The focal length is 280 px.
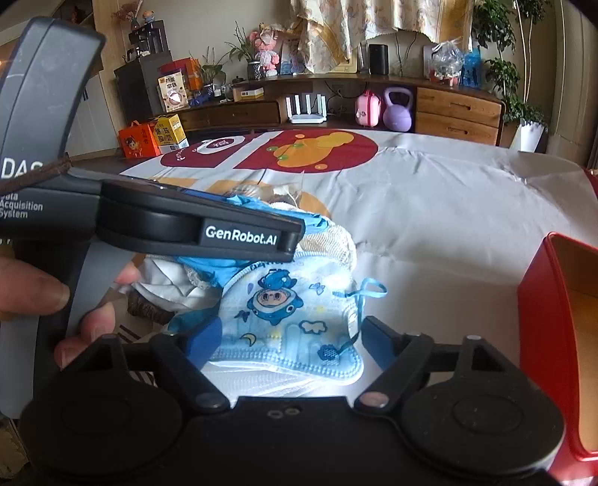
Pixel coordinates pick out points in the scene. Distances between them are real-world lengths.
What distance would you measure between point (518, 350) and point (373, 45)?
1.767 meters

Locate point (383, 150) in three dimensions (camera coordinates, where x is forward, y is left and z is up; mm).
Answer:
(423, -149, 172)

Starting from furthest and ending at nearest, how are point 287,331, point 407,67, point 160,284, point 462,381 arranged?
point 407,67 → point 160,284 → point 287,331 → point 462,381

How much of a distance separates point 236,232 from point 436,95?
1538 mm

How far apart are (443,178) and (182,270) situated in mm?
349

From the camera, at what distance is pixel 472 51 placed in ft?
3.353

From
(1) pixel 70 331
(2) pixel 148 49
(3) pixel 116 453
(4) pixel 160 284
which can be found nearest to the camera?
(3) pixel 116 453

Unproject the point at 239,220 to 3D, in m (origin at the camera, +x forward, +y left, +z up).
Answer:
(0.105, 0.021, 0.013)

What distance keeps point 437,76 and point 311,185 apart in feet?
4.721

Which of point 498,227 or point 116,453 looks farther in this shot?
point 498,227

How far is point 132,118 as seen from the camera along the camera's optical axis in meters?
2.007

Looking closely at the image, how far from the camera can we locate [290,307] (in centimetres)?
16.1

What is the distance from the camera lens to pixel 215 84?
1.853 meters

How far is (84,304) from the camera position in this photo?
0.100 m

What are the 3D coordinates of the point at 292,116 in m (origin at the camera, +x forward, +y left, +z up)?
(1.653, 0.008, 0.894)

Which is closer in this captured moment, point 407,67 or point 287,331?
point 287,331

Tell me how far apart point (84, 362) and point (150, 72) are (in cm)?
249.4

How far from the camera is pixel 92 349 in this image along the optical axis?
2.89 inches

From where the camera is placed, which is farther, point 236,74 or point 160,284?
point 236,74

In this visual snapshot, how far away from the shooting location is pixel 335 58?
4.607 ft

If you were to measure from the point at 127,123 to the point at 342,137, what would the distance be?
256.7 centimetres

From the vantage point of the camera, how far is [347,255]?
8.55 inches

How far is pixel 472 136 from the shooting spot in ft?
3.896
